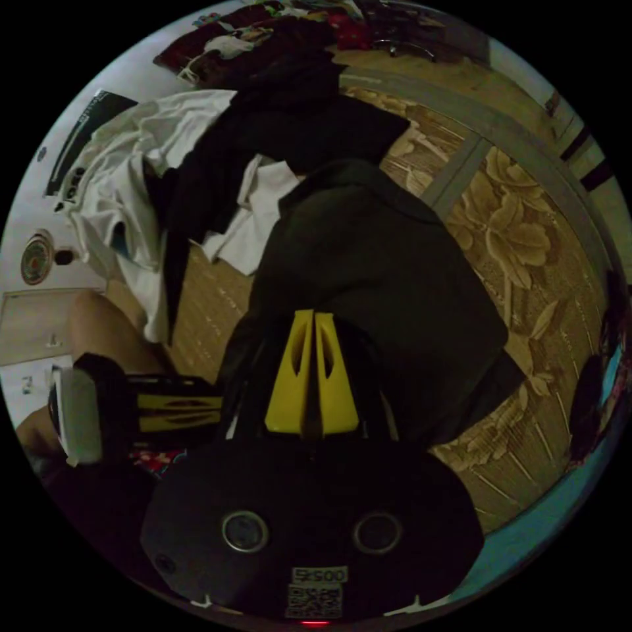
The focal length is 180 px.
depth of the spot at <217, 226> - 9.6 inches
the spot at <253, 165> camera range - 7.5 inches
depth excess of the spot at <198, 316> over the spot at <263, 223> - 2.2 inches
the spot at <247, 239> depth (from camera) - 9.5 inches
